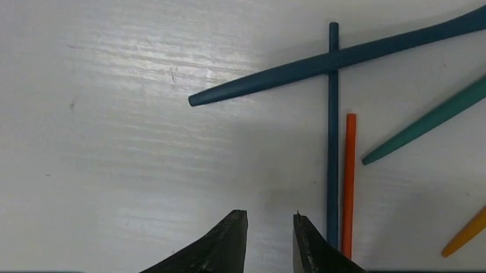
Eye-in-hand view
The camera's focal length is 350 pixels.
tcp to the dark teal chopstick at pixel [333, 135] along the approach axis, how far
0.039 m

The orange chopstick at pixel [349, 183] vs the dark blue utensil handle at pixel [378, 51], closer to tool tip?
the orange chopstick

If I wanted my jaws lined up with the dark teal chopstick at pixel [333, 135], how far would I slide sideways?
right by 0.031 m

